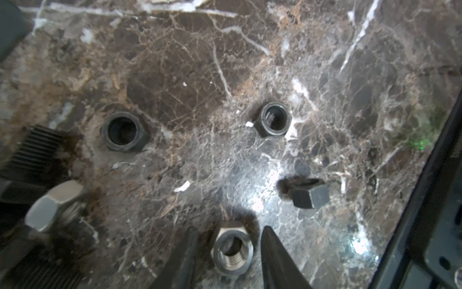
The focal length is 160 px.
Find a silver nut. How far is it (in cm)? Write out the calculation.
Pixel: (231, 252)
Endpoints: (211, 248), (253, 247)
Apparent span = √((253 − 211)² + (248 − 247)²) = 42 px
True span ≈ 2.4 cm
Depth = focal length × true span ÷ apparent span = 160 × 2.4 ÷ 42 = 9.1 cm
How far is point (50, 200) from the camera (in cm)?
7.1
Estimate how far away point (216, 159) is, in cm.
10.5
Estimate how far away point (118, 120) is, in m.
0.089
